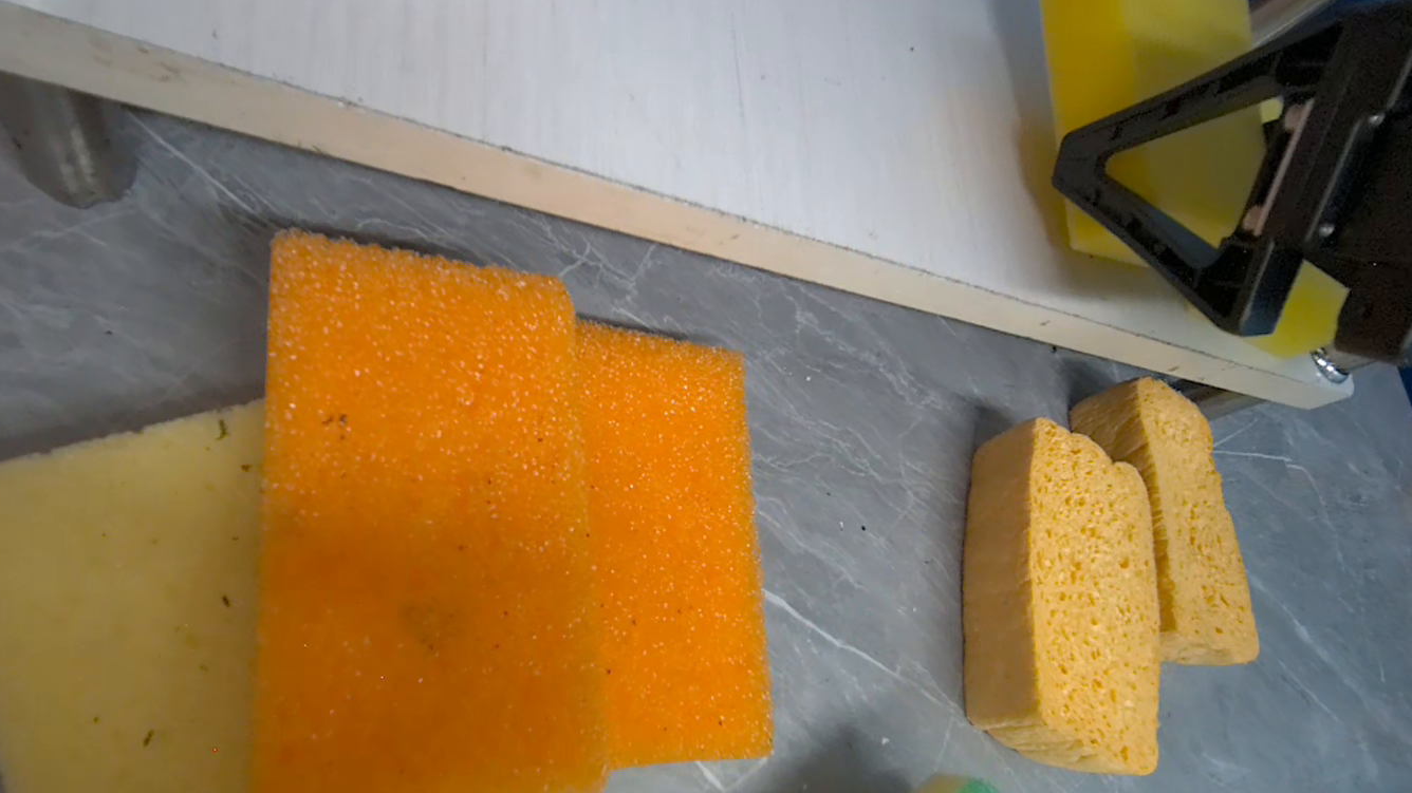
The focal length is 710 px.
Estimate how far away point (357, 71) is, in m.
0.143
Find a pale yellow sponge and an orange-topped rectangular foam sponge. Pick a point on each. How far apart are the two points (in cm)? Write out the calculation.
Pale yellow sponge: at (95, 547), depth ≈ 14.0 cm
Orange-topped rectangular foam sponge: at (426, 675), depth ≈ 14.2 cm
Difference across the image ≈ 6.9 cm
Depth difference = 14.2 - 14.0 = 0.2 cm
Straight-line distance = sqrt(difference across the image^2 + depth difference^2) = sqrt(6.9^2 + 0.2^2) = 6.9 cm
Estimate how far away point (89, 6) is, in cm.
12.3
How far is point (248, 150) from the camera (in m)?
0.195
